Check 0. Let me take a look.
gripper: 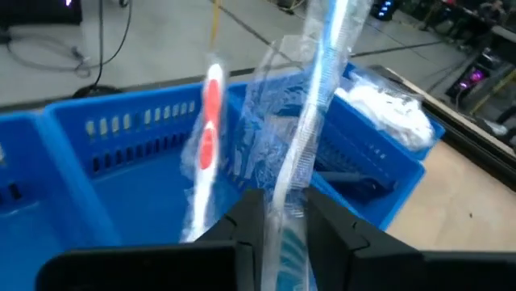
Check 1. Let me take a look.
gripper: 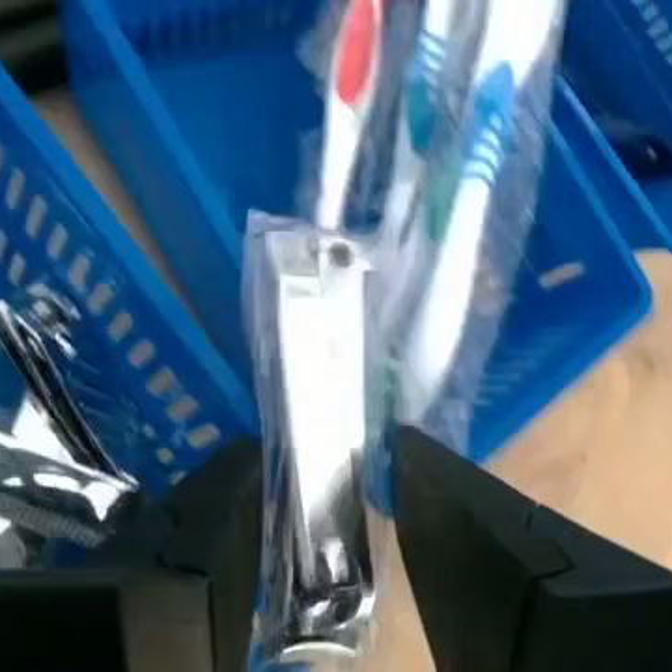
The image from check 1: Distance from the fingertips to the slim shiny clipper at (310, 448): 4 millimetres.
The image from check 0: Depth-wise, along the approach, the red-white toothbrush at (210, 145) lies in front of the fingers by 62 millimetres.
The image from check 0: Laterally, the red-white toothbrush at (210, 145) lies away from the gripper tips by 42 millimetres to the left.
